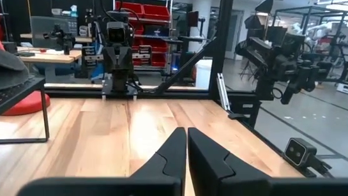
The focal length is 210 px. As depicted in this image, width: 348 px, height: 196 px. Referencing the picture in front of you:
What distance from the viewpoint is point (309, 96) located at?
4610mm

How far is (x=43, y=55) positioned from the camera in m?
1.90

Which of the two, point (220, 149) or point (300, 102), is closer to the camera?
point (220, 149)

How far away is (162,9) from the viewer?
14.909 feet

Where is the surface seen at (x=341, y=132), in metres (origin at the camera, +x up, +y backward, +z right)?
(-0.483, -2.853, 2.293)

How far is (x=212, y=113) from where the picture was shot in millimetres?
690

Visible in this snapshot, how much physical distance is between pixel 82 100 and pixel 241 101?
0.62 metres

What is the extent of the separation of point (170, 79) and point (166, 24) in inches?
163.81

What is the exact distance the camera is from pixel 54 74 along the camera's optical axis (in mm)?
2152

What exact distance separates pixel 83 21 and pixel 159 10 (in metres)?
1.79

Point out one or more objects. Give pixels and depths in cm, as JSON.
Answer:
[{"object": "desk", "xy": [123, 122], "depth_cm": 56.4}]

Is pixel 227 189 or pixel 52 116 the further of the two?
pixel 52 116

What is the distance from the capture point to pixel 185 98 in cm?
81.4

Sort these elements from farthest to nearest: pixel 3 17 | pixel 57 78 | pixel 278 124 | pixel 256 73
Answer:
pixel 3 17, pixel 278 124, pixel 57 78, pixel 256 73

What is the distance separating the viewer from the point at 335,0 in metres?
4.55

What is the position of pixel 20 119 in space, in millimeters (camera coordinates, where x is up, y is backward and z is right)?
(-55, -523, -400)

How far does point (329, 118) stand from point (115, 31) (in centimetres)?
393.4

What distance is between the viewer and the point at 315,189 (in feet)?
0.12
